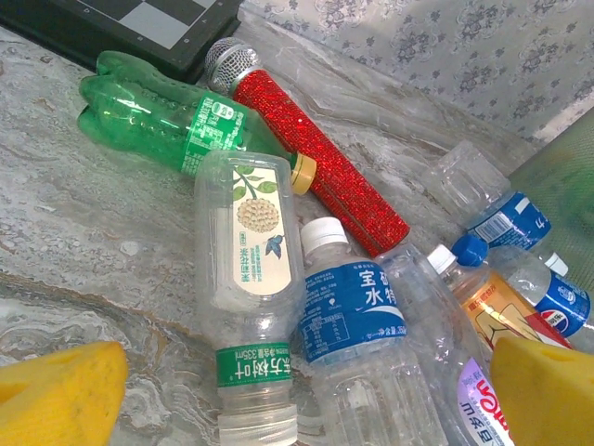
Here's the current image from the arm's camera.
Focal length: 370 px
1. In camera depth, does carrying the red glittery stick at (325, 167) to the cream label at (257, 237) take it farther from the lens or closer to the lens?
closer
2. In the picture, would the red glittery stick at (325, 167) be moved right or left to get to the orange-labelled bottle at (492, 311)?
right
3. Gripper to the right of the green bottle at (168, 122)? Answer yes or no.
yes
